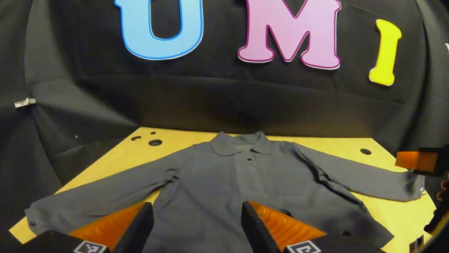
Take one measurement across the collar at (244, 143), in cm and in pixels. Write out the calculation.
Actual size ≈ 21.2 cm
Edge pixels: (210, 144), (271, 143)
Size in pixels = √((271 − 210)² + (144 − 143)²) = 61 px
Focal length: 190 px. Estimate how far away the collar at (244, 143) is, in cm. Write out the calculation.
Distance from the camera = focal length × actual size / size in pixels = 190 × 21.2 / 61 = 66.0 cm
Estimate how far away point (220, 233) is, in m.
0.283
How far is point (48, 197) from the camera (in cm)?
31.6
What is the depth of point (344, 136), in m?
0.626
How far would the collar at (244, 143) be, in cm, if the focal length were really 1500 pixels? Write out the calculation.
Distance from the camera = focal length × actual size / size in pixels = 1500 × 21.2 / 61 = 521.3 cm
